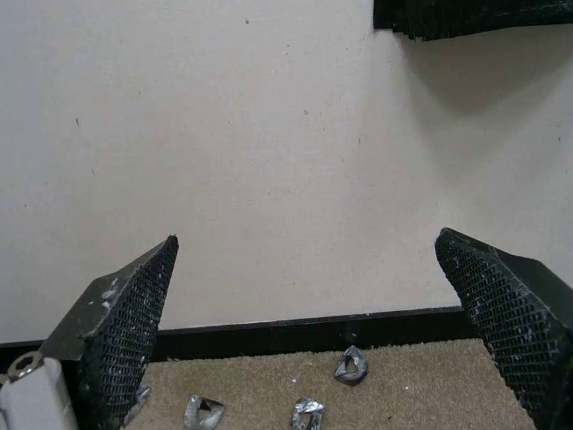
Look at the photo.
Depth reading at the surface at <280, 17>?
Relative to the camera, the surface at <280, 17> sits at a depth of 412 millimetres.
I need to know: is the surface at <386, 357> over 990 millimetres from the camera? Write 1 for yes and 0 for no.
0
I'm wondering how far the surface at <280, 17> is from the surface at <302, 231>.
The vector from the surface at <302, 231> to the surface at <280, 17> has a length of 236 millimetres.
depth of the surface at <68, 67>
From the lens, the surface at <68, 67> is about 435 millimetres away.
